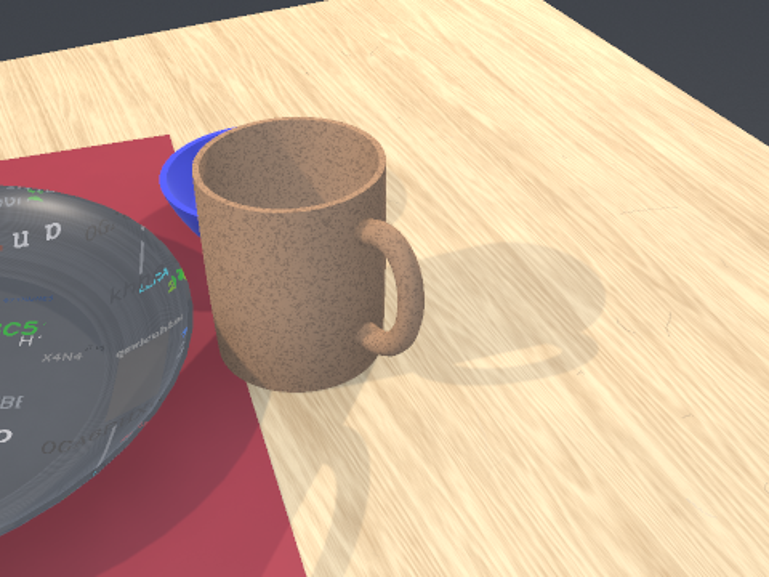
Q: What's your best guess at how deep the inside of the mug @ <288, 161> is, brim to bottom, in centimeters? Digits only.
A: 8.3
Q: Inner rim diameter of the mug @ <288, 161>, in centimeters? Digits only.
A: 6.9
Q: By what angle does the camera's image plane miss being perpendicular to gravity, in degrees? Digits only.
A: 54
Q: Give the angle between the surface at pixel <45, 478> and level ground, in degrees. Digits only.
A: 27
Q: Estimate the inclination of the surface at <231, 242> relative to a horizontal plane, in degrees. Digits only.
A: 89
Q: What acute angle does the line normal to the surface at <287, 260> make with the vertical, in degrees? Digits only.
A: 90
